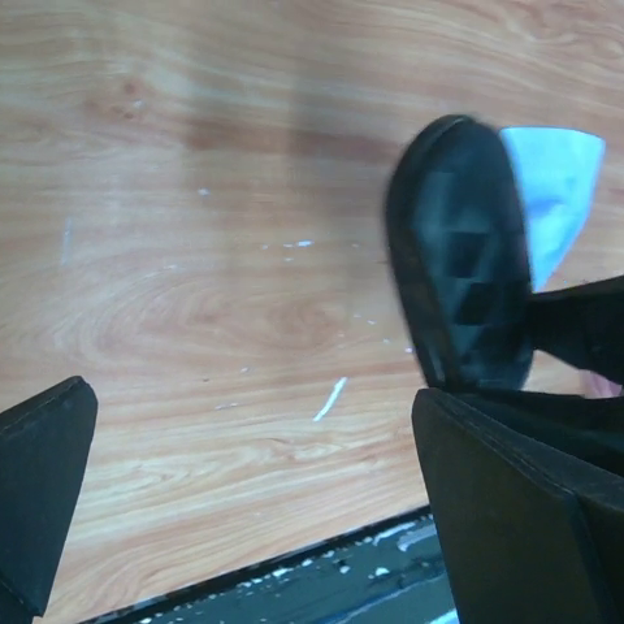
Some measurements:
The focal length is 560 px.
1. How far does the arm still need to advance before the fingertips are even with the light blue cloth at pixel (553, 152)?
approximately 28.2 centimetres
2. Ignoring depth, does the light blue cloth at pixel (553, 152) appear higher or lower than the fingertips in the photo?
higher
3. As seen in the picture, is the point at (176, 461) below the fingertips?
yes
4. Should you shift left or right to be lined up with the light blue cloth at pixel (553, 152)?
right
